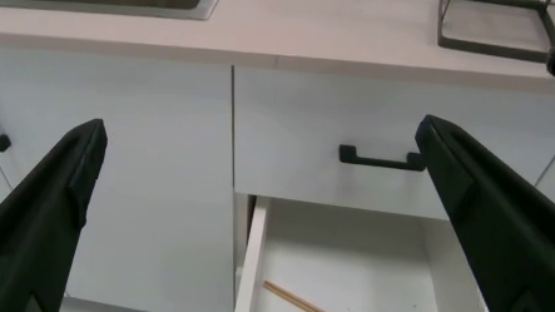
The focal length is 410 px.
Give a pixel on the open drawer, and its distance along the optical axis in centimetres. column 249, row 265, 55.9 centimetres
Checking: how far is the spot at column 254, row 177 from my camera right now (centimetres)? 57.3
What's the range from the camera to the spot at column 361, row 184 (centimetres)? 56.3
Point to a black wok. No black wok in view.
